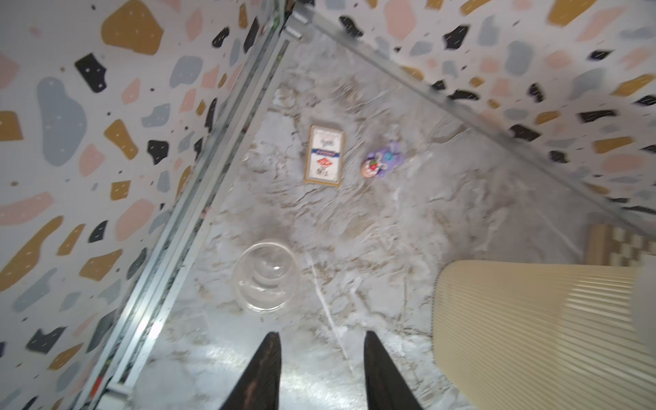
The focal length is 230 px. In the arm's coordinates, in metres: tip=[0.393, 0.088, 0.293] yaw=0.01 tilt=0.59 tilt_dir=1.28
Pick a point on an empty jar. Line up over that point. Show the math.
Empty jar: pixel (265, 281)
Spot straight below the gripper: (290, 263)
Error right in the image ≈ -0.038 m
Error up in the image ≈ -0.024 m
Image right, in the arm's axes = (cos(yaw), sin(yaw)) = (cos(0.01), sin(0.01)) = (1.000, 0.010)
Image up, in the arm's axes = (-sin(yaw), cos(yaw)) = (-0.010, 1.000)
Move = error right · image right + error up · image up = -0.038 · (1.000, 0.010) + (-0.024) · (-0.010, 1.000) = (-0.038, -0.024) m
New position = tip + move = (0.393, 0.088) + (-0.038, -0.024) = (0.355, 0.064) m
Distance to move = √((-0.038)² + (-0.024)²) = 0.045 m
Already lined up (within 0.02 m)? 0.045 ≥ 0.02, so no
